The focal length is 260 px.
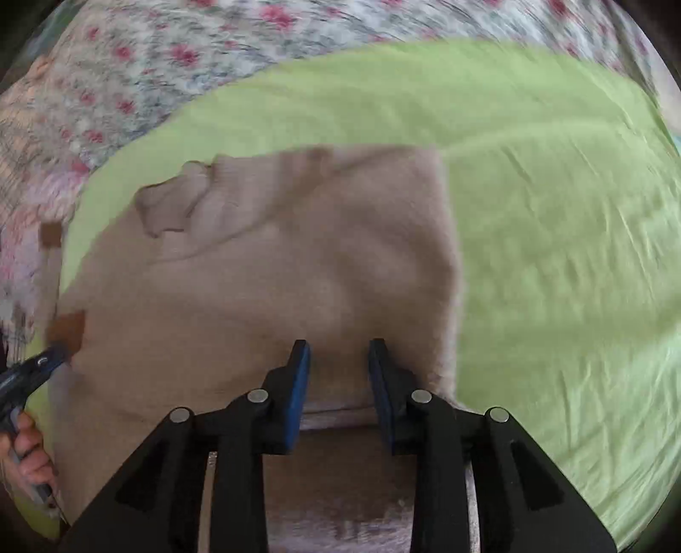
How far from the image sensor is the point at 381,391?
0.083 meters

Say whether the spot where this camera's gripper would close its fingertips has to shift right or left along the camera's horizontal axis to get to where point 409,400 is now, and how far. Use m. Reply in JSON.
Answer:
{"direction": "right", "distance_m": 0.021}

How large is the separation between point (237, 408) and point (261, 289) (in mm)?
96

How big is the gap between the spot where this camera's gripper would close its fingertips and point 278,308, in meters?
0.044

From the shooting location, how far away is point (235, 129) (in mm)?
253

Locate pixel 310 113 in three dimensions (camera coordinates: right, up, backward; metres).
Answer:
(-0.028, 0.170, -0.226)

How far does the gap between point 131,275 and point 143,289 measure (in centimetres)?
4.2

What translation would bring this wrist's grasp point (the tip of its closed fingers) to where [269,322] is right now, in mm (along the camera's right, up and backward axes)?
(-39, 13, -11)

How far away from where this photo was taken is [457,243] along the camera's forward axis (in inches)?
5.04

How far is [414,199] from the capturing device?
0.141 meters

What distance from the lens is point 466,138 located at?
0.547ft

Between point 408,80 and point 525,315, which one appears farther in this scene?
point 408,80

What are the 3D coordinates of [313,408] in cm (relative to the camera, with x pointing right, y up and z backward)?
(-1.1, -5.7, -10.6)

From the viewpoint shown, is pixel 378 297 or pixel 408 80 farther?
pixel 408 80

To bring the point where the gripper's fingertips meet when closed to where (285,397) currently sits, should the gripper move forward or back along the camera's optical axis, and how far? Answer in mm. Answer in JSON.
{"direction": "back", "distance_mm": 52}

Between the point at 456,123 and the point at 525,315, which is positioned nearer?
the point at 525,315

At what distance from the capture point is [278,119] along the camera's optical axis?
23.8cm

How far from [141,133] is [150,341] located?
1.403 feet

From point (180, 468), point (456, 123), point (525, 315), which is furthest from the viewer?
point (456, 123)

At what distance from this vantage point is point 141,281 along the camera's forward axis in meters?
0.192

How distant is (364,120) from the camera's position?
0.203 m

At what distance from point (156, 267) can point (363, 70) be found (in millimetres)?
292

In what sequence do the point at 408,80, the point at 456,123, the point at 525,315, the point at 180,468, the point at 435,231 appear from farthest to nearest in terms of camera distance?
the point at 408,80 → the point at 456,123 → the point at 435,231 → the point at 525,315 → the point at 180,468

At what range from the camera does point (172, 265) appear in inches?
7.44

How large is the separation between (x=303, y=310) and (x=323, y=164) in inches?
4.42

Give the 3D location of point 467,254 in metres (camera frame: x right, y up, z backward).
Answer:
(0.072, 0.014, -0.132)
